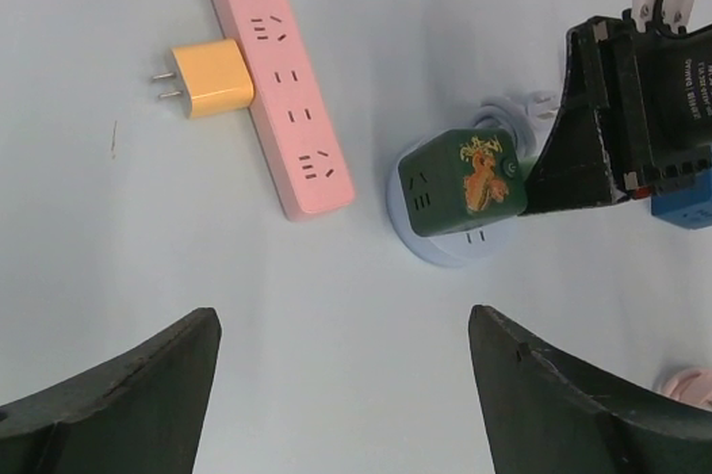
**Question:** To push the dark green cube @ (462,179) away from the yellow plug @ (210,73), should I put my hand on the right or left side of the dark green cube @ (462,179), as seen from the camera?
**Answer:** left

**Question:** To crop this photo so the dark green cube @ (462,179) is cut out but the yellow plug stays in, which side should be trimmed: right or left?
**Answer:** right

